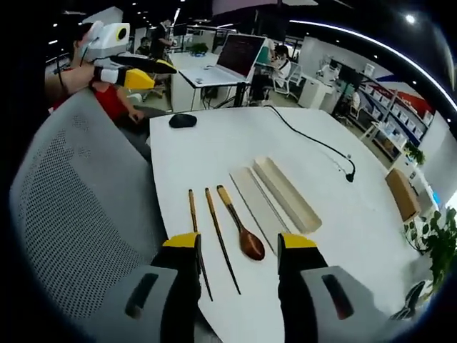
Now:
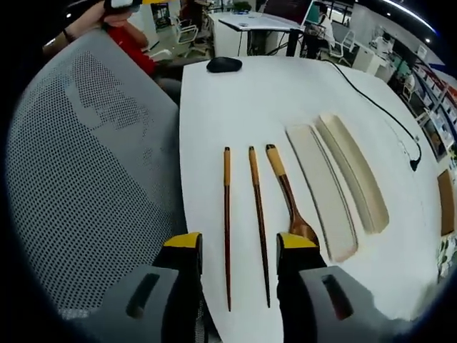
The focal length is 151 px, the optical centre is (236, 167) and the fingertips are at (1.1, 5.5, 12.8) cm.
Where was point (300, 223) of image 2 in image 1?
[246, 234]
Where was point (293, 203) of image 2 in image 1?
[239, 221]
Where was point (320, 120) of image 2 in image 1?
[255, 163]
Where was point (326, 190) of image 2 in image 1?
[263, 210]
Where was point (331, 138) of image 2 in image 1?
[264, 175]
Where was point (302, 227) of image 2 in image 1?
[248, 236]
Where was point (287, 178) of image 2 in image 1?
[233, 206]
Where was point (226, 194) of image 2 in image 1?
[193, 219]
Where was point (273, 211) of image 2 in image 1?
[227, 228]
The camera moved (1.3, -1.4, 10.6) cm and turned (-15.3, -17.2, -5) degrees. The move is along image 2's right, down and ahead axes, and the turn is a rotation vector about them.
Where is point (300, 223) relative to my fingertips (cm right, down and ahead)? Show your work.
Match in image 1: (246, 234)
Lens distortion: significant, but it mostly cancels in the depth
Corrected for the turn = (246, 234) rotated by (15.3, 17.2, 5) degrees = (287, 195)
Parallax in y = 195 − 223 = -28 px
Pixels from centre = 195 − 167 = 28 px
Depth = (focal length × move down − pixels from centre × move ahead) / parallax = (151 × (-1.4) − 28 × 10.6) / (-28) = (-211.4 − 296.8) / (-28) = -508.2 / (-28) = 18.1 cm
Right of the camera ≈ 8.6 cm
Down from the camera ≈ 7.6 cm
Offset = (right, down, depth) − fingertips = (8.6, 7.6, 18.1) − (1.1, 5.5, 12.8) = (7.5, 2.1, 5.3) cm
Would the fingertips close on that exact spot? no
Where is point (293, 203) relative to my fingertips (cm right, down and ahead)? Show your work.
Match in image 1: (239, 221)
Lens distortion: small
Corrected for the turn = (239, 221) rotated by (15.3, 17.2, 5) degrees = (282, 182)
Parallax in y = 182 − 203 = -21 px
Pixels from centre = 182 − 167 = 15 px
Depth = (focal length × move down − pixels from centre × move ahead) / parallax = (151 × (-1.4) − 15 × 10.6) / (-21) = (-211.4 − 159) / (-21) = -370.4 / (-21) = 17.6 cm
Right of the camera ≈ 7.1 cm
Down from the camera ≈ 4.5 cm
Offset = (right, down, depth) − fingertips = (7.1, 4.5, 17.6) − (1.1, 5.5, 12.8) = (6.0, -1.0, 4.8) cm
Would the fingertips close on that exact spot? no
